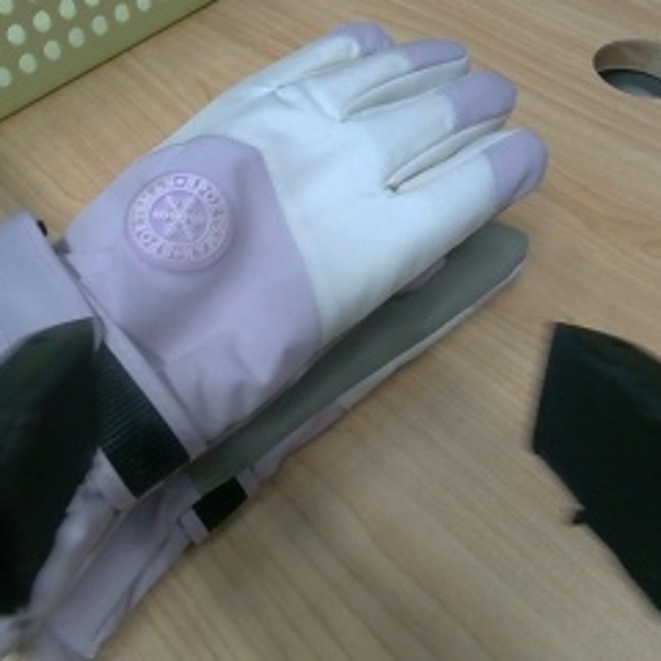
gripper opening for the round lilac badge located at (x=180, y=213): 2.7 centimetres.
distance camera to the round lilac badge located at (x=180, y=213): 16.2 centimetres.
